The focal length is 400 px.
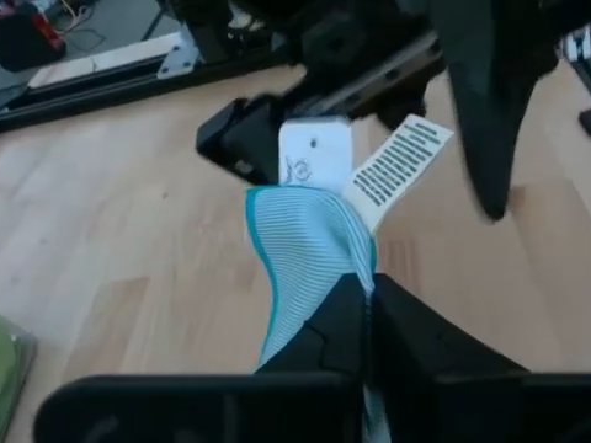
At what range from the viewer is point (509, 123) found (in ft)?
0.418

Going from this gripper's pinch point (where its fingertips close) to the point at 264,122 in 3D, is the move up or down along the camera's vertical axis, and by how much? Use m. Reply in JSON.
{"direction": "up", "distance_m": 0.062}

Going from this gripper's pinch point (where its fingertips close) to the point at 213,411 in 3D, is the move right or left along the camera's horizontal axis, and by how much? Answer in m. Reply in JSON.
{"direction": "left", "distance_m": 0.027}

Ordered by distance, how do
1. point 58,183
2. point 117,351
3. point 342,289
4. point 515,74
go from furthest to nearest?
point 58,183
point 117,351
point 515,74
point 342,289

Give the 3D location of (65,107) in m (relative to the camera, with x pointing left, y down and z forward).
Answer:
(0.315, -0.157, 0.576)

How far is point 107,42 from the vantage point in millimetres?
3166

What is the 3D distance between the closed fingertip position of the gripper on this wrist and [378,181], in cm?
3.6

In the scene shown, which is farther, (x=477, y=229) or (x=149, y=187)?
(x=149, y=187)

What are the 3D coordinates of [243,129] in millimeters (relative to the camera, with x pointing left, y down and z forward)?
(23, -40, 178)

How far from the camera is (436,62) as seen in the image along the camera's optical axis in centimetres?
16.7

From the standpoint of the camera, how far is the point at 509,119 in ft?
0.420

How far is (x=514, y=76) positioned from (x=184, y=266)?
27.3 centimetres

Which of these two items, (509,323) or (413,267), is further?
(413,267)

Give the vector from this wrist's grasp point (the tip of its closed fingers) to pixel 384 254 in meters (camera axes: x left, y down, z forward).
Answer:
(-0.044, 0.003, 0.170)

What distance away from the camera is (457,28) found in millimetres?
124

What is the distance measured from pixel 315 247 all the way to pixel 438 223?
18.1 centimetres

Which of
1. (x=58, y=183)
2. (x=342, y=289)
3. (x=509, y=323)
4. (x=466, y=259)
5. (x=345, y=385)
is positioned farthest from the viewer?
(x=58, y=183)

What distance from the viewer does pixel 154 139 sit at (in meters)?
0.472

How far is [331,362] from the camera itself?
0.061 metres

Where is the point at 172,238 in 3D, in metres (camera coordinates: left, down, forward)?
(0.106, 0.015, 0.358)

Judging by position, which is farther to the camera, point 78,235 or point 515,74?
point 78,235

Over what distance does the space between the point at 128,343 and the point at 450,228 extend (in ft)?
0.813

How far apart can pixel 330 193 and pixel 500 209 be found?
0.052m

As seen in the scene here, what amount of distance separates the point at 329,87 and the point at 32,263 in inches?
14.02

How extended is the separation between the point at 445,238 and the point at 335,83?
0.484 ft

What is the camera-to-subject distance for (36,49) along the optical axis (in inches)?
130.06

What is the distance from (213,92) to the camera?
50.1 centimetres
